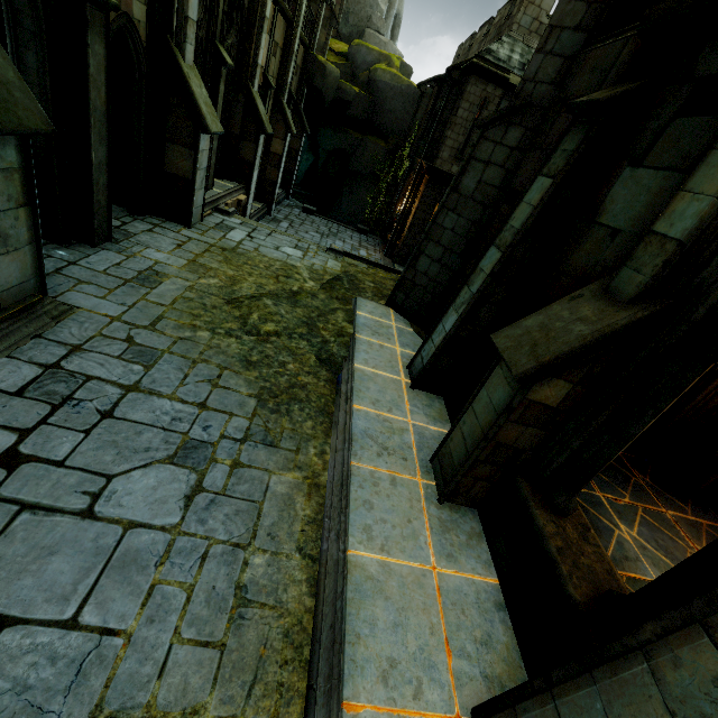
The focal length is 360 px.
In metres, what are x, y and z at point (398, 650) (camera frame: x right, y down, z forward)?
(0.33, 2.42, 2.99)

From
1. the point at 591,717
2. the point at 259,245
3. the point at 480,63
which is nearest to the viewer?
the point at 591,717

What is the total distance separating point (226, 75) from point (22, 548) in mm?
12896

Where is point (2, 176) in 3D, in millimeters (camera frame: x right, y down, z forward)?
(-4042, -2069, 4074)

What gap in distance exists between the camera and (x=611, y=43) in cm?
501

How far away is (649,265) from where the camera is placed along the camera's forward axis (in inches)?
121

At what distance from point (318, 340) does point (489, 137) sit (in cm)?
511

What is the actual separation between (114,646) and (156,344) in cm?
388

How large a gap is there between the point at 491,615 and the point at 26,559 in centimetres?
411

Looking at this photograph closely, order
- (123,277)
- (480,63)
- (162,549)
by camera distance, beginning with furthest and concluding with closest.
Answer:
(480,63), (123,277), (162,549)

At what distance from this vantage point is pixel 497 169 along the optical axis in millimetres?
6891

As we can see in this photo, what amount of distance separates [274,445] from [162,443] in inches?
50.8

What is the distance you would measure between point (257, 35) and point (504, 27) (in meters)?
12.9

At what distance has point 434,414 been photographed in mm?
5969

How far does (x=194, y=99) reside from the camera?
812 centimetres

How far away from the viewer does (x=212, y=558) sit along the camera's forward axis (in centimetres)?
334

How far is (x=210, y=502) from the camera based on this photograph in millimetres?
3764

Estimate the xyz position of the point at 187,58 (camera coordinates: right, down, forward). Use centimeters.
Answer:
(-385, -675, 808)

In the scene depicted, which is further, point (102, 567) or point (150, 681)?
point (102, 567)

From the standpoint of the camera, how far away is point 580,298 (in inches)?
141

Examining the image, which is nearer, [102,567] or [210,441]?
[102,567]

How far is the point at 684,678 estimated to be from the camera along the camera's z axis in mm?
1808
